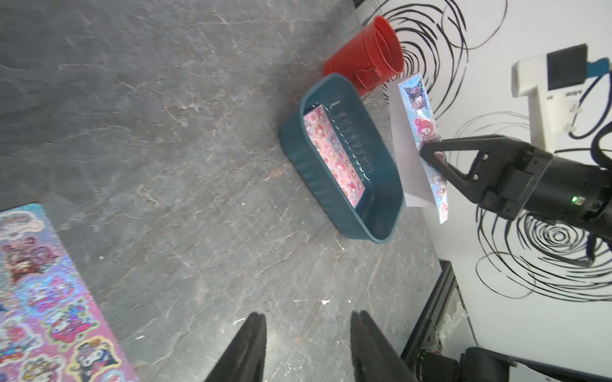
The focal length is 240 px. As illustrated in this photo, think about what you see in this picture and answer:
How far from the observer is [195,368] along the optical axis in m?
0.227

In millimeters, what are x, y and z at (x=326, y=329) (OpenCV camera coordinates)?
(29, 187, 339)

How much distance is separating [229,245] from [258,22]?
32.0cm

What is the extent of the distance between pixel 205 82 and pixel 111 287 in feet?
0.734

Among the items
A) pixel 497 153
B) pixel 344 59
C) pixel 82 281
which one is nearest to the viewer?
pixel 82 281

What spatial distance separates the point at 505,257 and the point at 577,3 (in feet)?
1.624

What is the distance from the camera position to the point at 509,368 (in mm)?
372

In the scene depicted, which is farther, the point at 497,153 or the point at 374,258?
the point at 374,258

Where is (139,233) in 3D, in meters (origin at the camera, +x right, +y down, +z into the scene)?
(-0.153, 0.036, 0.218)

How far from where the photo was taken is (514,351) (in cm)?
63.2

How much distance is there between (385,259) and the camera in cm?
47.1

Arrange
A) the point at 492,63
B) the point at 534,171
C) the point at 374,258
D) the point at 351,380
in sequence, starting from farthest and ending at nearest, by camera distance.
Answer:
the point at 492,63 > the point at 374,258 > the point at 351,380 > the point at 534,171

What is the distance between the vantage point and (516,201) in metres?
0.220

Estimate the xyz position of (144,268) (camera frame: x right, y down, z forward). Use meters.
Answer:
(-0.147, 0.066, 0.215)

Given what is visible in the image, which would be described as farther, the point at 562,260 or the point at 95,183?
the point at 562,260

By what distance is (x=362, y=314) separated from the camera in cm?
8.9

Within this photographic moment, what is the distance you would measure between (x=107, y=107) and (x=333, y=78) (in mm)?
280

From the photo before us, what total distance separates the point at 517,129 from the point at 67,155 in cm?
72.4

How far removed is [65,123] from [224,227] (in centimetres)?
16.0

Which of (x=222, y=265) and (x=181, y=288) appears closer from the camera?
(x=181, y=288)

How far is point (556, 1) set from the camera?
0.414 m

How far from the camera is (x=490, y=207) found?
0.242 m

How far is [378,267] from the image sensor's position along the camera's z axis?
1.478ft
